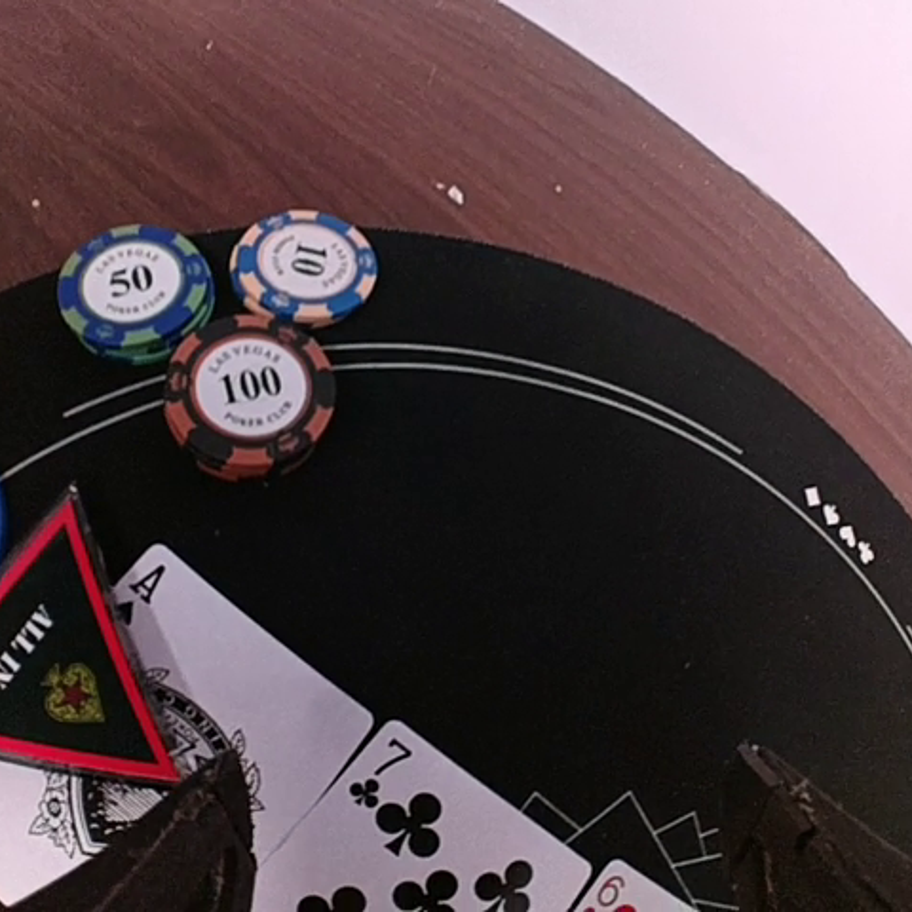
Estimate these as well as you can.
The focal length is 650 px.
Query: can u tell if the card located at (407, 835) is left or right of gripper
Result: left
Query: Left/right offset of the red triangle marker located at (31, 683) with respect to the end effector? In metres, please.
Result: 0.088 metres left
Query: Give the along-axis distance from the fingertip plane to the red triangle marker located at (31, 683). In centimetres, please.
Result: 0.8 centimetres
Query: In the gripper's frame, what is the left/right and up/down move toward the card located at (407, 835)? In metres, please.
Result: 0.018 metres left, 0.035 metres down
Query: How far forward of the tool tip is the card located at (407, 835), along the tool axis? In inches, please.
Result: 0.6 inches
